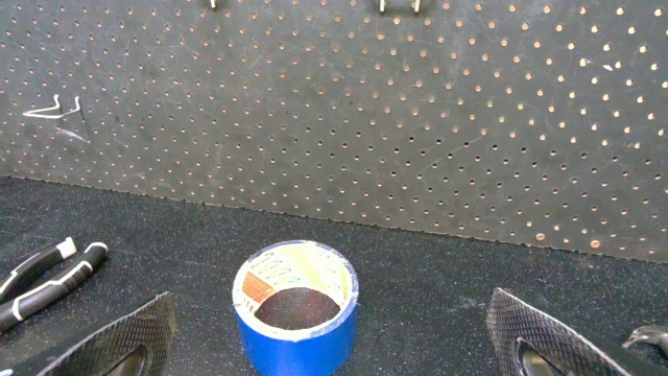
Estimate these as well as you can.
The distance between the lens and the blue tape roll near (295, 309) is 10.8 inches.
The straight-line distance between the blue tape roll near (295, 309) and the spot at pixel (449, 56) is 9.7 inches.
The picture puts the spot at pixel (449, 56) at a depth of 11.3 inches.
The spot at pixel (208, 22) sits 12.6 inches from the camera.
